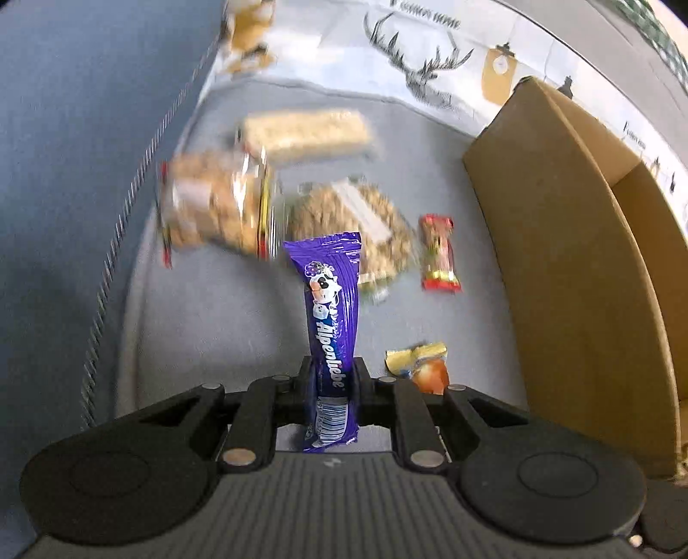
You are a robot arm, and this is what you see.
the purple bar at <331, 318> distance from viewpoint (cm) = 12.7
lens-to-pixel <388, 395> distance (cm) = 9.8
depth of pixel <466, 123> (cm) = 34.9
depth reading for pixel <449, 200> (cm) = 28.0
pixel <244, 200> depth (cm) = 18.0
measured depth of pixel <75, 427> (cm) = 9.8
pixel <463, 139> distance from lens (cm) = 33.3
